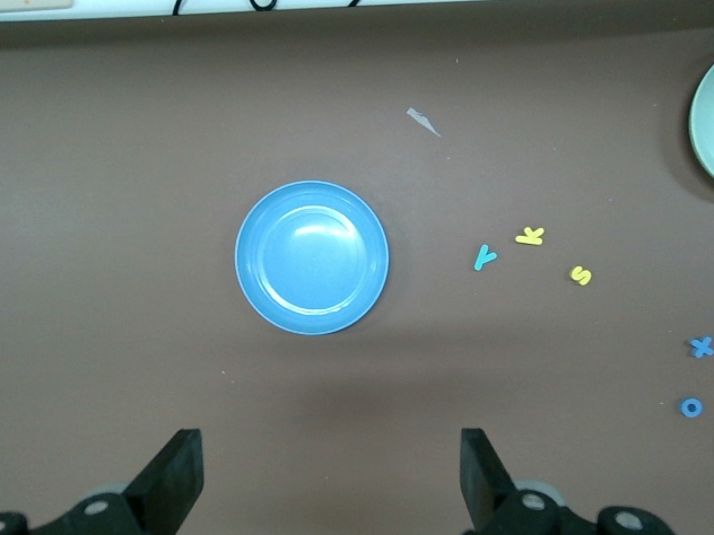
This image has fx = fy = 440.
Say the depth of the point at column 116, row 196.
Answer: 59.9 centimetres.
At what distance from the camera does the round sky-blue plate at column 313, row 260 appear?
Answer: The depth is 57.9 centimetres.
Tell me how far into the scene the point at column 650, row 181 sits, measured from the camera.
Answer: 55.6 centimetres.
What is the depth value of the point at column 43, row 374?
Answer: It's about 61.5 centimetres away.
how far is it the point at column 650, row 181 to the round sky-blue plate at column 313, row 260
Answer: 44.7 centimetres or so.
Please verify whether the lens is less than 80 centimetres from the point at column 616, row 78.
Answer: yes
